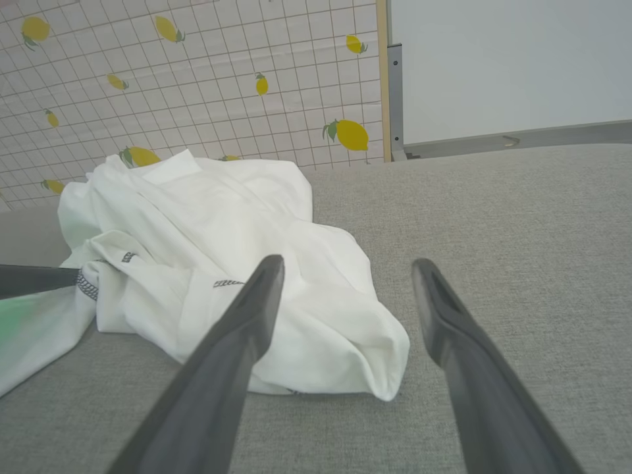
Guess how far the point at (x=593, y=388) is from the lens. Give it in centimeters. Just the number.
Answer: 15.2
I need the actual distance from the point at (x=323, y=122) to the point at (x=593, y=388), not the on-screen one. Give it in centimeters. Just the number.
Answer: 78.9
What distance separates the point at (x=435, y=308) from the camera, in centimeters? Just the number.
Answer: 8.4
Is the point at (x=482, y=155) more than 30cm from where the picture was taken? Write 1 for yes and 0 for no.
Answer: 1
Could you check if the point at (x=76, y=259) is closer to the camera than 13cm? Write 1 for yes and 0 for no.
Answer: 0
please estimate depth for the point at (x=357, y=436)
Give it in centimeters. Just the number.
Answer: 15.8
